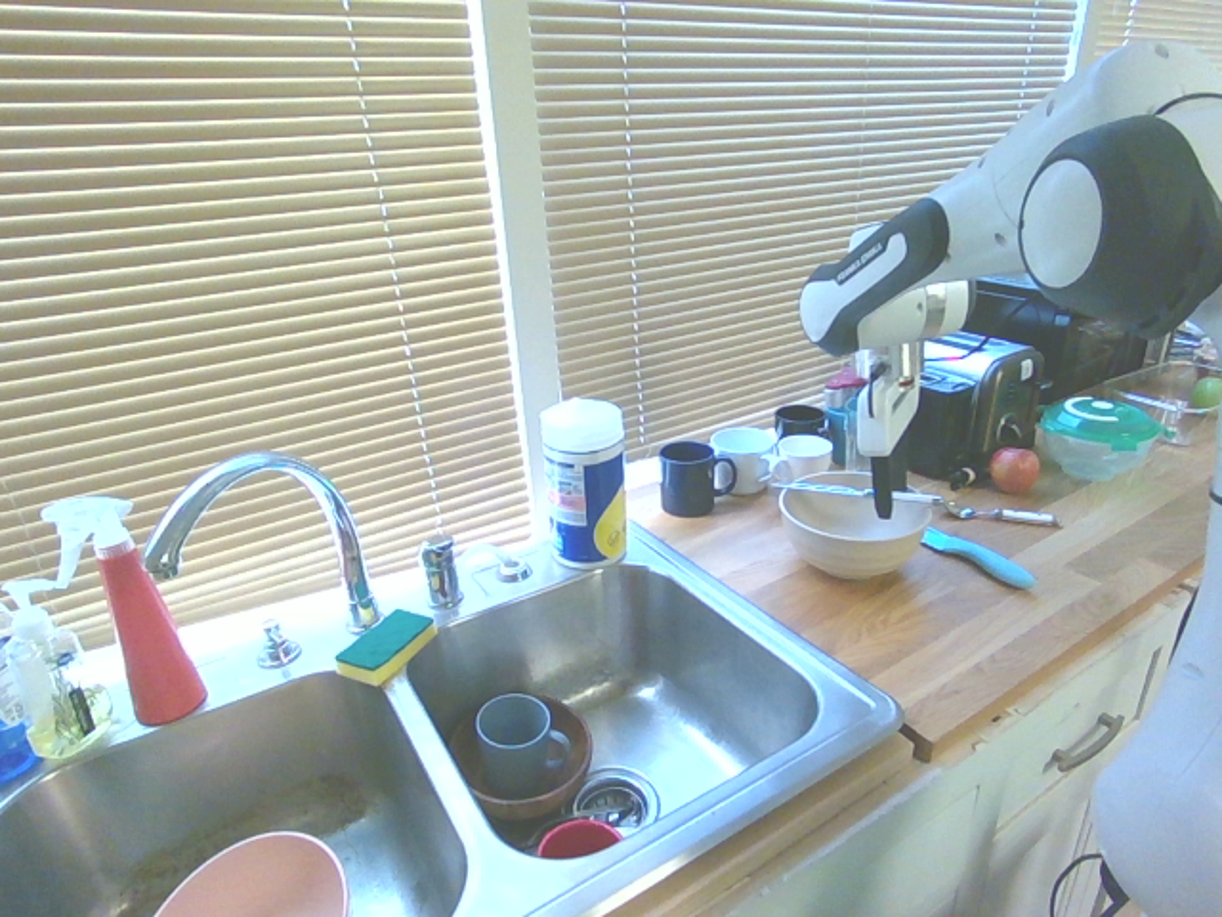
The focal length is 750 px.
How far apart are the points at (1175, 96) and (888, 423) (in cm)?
44.9
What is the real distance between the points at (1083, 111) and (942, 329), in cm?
33.4
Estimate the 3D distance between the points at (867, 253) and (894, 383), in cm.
24.2
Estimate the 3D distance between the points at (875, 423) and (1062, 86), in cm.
41.0
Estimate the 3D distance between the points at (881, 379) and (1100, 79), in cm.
44.3
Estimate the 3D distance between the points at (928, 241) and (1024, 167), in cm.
9.7
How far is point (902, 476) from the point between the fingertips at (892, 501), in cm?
4.5
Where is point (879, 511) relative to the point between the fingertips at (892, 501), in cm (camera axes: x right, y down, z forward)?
-3.0, 1.0, -3.7
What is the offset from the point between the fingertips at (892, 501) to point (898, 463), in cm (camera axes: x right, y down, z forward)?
1.5, -4.9, 2.1
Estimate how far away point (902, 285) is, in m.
0.66
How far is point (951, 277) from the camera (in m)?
0.63
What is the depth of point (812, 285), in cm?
78.6
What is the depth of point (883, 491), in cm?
92.0
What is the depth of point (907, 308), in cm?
76.6
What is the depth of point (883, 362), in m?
0.88
